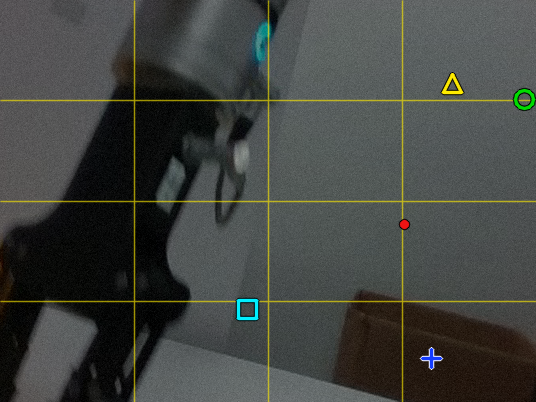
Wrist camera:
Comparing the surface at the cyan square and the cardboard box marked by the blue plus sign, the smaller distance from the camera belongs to the cardboard box marked by the blue plus sign.
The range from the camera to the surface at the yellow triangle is 9.1 feet.
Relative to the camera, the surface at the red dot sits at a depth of 9.3 feet.
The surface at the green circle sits 9.2 feet from the camera.
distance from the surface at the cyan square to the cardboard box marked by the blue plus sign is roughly 2.0 feet
